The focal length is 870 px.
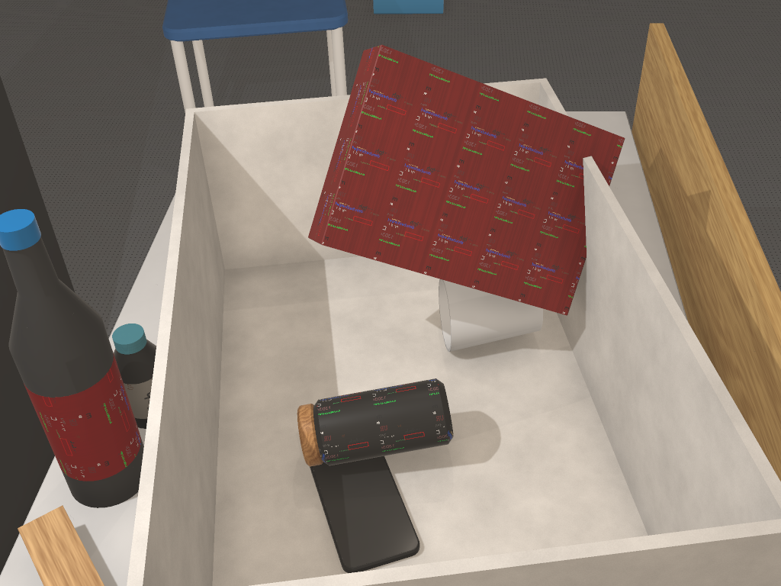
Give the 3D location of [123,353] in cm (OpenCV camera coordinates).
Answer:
(-25.5, 5.8, 82.9)

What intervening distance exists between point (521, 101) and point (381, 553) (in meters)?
0.428

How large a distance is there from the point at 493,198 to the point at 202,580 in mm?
422

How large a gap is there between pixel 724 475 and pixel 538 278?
0.977 ft

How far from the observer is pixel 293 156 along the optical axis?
3.232 ft

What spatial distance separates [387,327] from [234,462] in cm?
24.0

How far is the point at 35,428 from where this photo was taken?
154.4 centimetres

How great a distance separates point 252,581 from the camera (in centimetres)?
74.1

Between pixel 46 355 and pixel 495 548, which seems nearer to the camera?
pixel 46 355

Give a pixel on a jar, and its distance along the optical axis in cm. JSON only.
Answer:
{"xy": [375, 423], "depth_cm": 78.4}

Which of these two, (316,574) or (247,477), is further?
(247,477)

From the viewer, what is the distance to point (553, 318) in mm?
986

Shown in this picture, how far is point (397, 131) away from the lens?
0.777 meters

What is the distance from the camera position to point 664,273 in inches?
41.30

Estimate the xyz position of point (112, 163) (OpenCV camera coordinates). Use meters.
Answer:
(-0.788, -0.366, 2.455)

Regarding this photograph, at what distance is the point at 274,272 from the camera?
1.068 meters

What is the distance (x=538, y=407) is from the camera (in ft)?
2.900

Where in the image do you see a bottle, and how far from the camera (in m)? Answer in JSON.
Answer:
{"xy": [70, 373], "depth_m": 0.702}

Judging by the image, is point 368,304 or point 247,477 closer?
point 247,477
